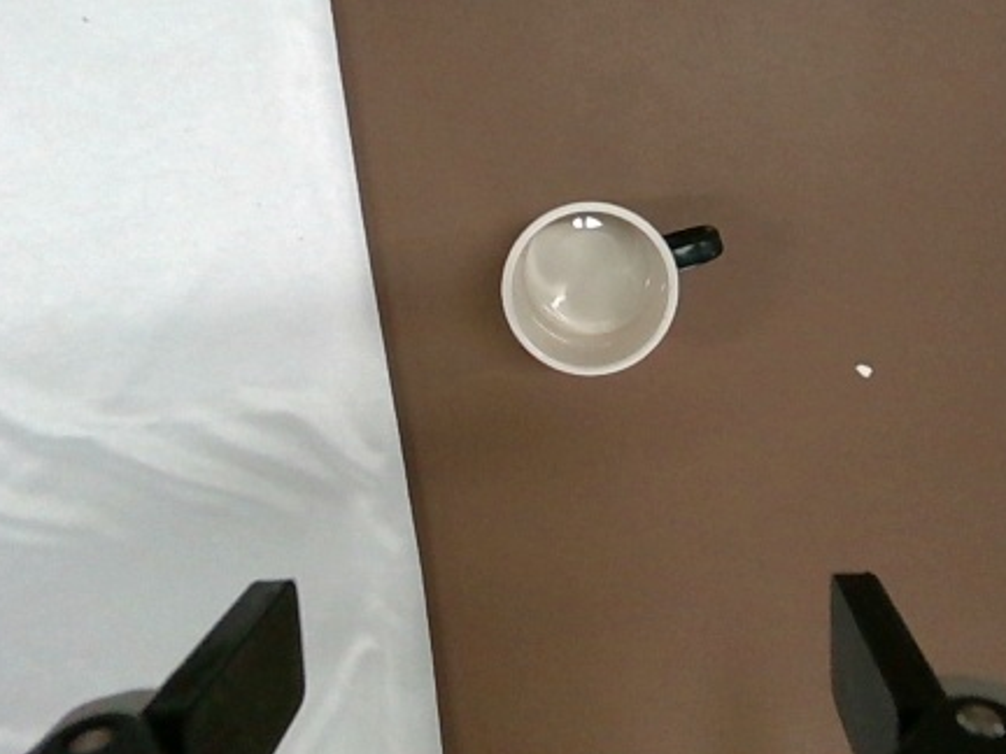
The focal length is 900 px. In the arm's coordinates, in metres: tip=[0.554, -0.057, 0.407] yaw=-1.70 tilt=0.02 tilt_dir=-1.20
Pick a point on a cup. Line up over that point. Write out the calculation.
Cup: pixel (587, 271)
Spot straight below the gripper: (594, 286)
Error right in the image ≈ -0.004 m
Error up in the image ≈ 0.011 m
Image right, in the arm's axes = (cos(yaw), sin(yaw)) = (cos(-1.70), sin(-1.70)) = (-0.129, -0.992)
Image up, in the arm's axes = (-sin(yaw), cos(yaw)) = (0.992, -0.129)
Move = error right × image right + error up × image up = -0.004 × (-0.129, -0.992) + 0.011 × (0.992, -0.129) = (0.011, 0.003) m
Target = tip + move = (0.554, -0.057) + (0.011, 0.003) = (0.565, -0.054) m
Distance to move = √(0.011² + 0.003²) = 0.011 m
Lined up before the move (within 0.02 m)? 0.011 < 0.02, so yes
